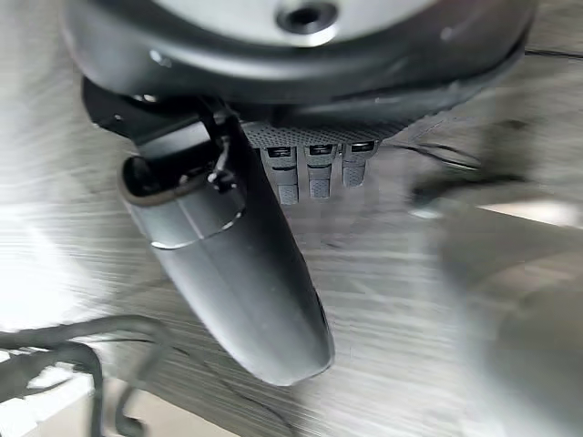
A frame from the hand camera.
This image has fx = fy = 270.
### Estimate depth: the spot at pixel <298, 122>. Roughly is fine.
0.07 m

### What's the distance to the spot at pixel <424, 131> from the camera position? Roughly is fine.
0.56 m

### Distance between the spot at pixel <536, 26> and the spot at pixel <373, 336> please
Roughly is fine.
0.72 m

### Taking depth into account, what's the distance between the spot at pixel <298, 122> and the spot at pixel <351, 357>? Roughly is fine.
0.84 m

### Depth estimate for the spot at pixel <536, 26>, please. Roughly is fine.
0.45 m

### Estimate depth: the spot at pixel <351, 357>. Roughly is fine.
0.79 m

